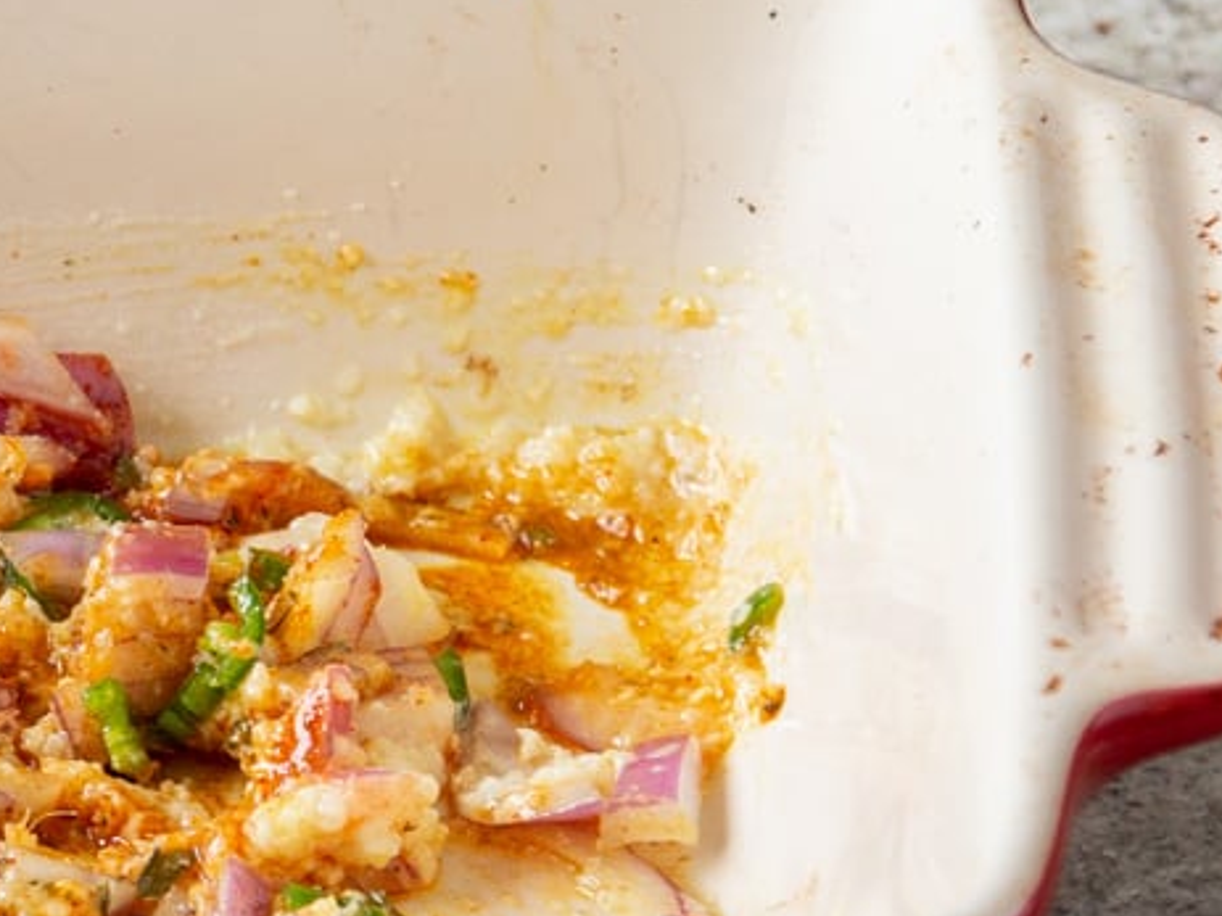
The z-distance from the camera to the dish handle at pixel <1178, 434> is 51 cm.
